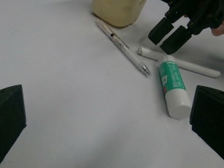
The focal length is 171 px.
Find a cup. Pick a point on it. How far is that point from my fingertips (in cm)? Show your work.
Where the fingertips would meet: pixel (106, 91), depth: about 11.4 cm
Cup: pixel (120, 4), depth: about 29.0 cm
Forward = object depth - fingertip depth = 29.0 - 11.4 = 17.6 cm
Right of the fingertips: about 3.8 cm
Down from the fingertips: about -13.7 cm
Straight-line distance = sqrt(forward^2 + right^2 + down^2) = sqrt(17.6^2 + 3.8^2 + (-13.7)^2) = 22.6 cm
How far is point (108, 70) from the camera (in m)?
0.231
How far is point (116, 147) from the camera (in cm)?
15.7
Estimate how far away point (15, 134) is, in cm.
7.8
